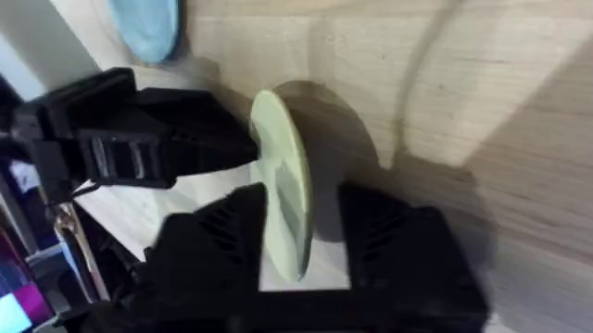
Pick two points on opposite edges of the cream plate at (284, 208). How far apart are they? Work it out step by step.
Real span ≈ 10.5 cm
Edges: (267, 90), (296, 280)
Span in the image = √((296 − 267)² + (280 − 90)²) = 192 px
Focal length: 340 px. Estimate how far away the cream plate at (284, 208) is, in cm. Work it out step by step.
Distance = focal length × real span / span in the image = 340 × 10.5 / 192 = 18.6 cm
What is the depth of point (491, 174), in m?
0.146
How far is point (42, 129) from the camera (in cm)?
18.9
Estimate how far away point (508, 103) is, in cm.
13.2
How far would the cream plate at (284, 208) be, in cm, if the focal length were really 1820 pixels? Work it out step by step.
Distance = focal length × real span / span in the image = 1820 × 10.5 / 192 = 99.5 cm
